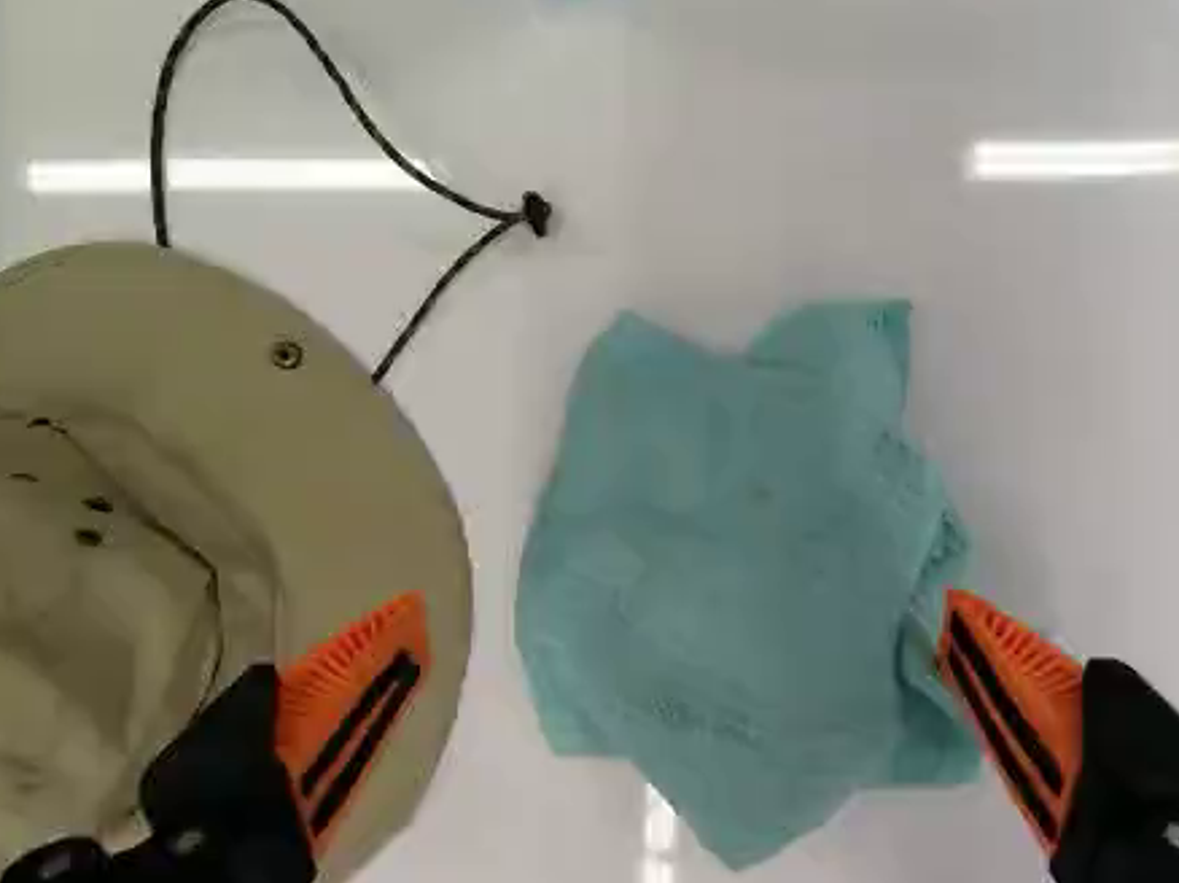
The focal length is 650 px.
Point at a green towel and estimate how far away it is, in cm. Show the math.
Location: (733, 577)
Opposite edges: (727, 350), (758, 863)
Apparent size = sqrt((758 - 727)^2 + (863 - 350)^2) = 514 px
Actual size: about 19.7 cm
Distance = focal length * actual size / apparent size = 650 * 19.7 / 514 = 24.9 cm
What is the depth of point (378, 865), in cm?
28.6
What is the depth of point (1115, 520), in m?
0.261
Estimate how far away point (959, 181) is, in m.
0.261
